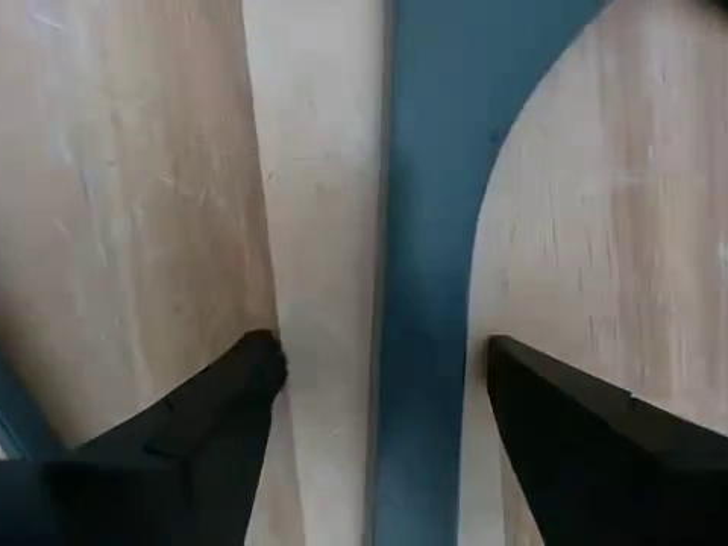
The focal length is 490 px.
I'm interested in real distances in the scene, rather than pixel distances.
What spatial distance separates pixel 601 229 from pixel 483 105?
0.036 metres

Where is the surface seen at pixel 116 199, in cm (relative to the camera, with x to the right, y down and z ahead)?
(-4.9, -1.5, 9.4)

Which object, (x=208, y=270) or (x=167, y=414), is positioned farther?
(x=208, y=270)

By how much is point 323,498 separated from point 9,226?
8.7cm

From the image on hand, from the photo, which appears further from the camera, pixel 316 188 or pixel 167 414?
pixel 316 188

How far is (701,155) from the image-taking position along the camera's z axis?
4.02 inches

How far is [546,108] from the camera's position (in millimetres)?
100

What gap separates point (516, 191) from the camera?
10.2 centimetres

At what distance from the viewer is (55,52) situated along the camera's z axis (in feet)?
0.291

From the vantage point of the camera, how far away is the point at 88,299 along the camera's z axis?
0.096 m

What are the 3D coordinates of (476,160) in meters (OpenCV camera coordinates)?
(0.023, -0.023, 0.100)

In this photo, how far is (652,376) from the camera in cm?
11.0

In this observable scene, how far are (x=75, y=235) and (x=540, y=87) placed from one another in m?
0.097

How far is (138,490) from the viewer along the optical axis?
45mm

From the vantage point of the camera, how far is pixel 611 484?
6.8 cm

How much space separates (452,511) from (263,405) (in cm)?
5.5

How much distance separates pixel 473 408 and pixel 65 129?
102 mm

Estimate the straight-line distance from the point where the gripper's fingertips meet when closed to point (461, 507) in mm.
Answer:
40

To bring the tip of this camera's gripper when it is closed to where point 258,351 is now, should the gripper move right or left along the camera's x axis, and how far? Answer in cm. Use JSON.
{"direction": "left", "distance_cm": 2.4}

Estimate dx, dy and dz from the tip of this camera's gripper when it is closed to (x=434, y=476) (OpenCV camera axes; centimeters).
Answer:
(1.1, 2.7, 0.2)

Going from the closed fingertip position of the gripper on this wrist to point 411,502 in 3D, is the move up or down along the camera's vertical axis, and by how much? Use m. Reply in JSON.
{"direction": "down", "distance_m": 0.034}

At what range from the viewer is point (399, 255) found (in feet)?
0.335

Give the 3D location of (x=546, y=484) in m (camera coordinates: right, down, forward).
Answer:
(0.031, 0.036, 0.083)

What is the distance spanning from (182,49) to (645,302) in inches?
4.25
